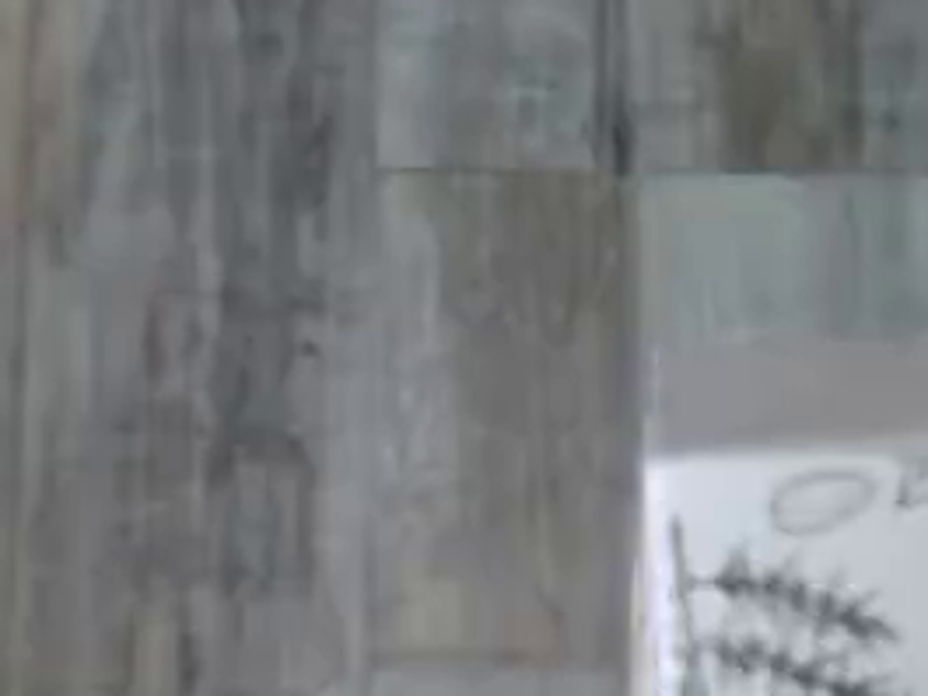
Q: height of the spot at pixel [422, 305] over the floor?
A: 0.0 cm.
